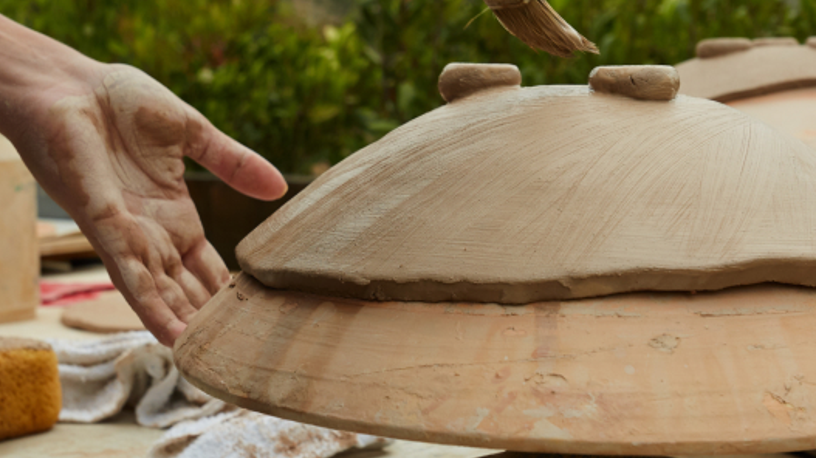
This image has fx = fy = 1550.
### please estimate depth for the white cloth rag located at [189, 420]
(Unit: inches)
36.0 in.

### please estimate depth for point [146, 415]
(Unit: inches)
37.0 in.

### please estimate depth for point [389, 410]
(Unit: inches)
23.3 in.

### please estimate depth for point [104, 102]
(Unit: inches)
31.7 in.

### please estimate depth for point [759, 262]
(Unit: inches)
23.8 in.

